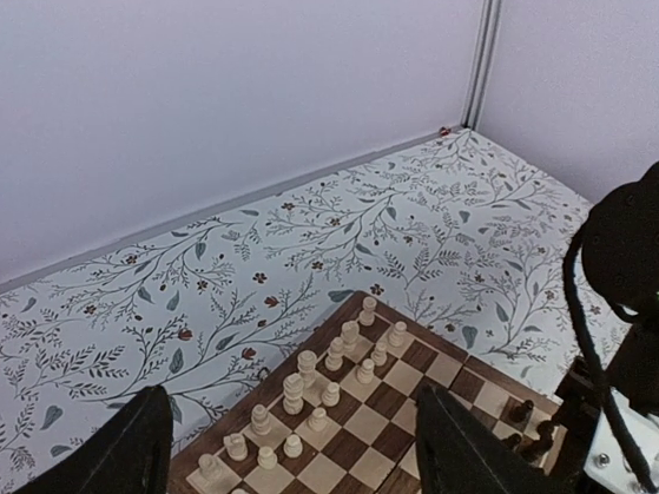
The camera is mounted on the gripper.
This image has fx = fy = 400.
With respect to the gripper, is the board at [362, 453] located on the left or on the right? Right, as far as I can tell.
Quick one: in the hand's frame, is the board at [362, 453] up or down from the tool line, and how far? Shift 225 mm down.
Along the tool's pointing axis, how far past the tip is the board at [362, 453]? About 111 mm.
